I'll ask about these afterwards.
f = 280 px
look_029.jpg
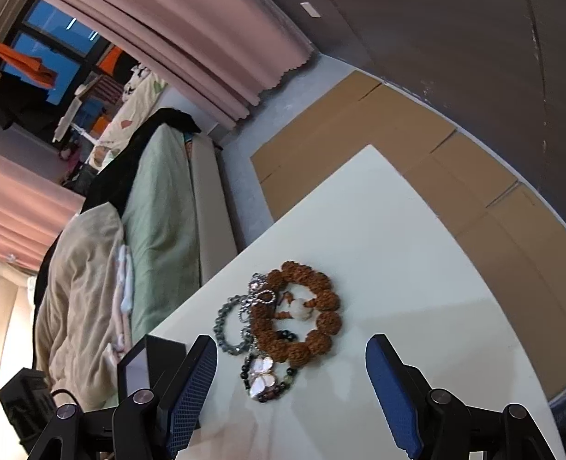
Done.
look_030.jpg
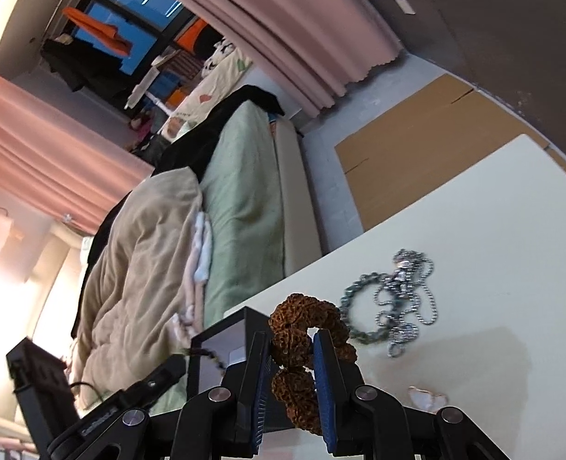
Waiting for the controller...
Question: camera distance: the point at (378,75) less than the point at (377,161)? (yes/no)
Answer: no

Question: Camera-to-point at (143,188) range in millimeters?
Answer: approximately 732 mm

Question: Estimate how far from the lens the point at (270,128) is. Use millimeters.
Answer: approximately 1195 mm

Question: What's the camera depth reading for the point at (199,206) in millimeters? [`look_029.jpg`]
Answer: approximately 916 mm

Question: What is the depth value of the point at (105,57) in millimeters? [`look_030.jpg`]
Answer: approximately 1693 mm

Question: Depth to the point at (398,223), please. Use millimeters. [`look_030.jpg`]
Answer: approximately 260 mm

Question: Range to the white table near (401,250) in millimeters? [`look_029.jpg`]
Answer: approximately 201 mm

